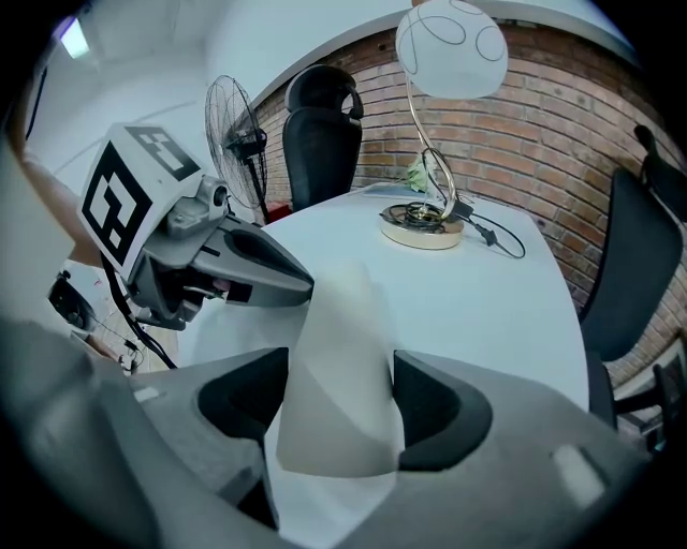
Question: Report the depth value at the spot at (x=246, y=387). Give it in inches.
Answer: 2.0 in

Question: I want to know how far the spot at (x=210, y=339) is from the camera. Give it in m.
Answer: 0.141 m

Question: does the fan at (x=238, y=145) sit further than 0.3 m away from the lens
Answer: Yes

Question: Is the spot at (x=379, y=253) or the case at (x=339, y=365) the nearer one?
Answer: The case at (x=339, y=365)

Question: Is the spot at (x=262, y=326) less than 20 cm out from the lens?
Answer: Yes

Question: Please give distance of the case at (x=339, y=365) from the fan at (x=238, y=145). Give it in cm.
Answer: 109.0 cm

